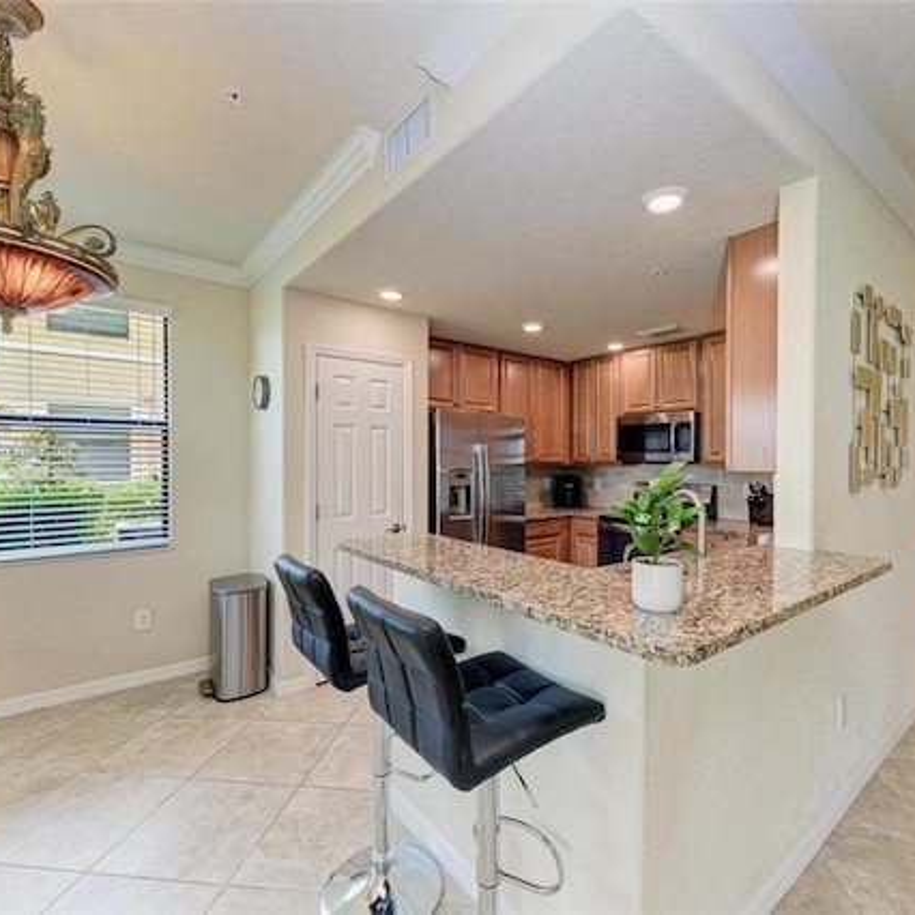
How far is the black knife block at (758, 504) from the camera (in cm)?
412.5
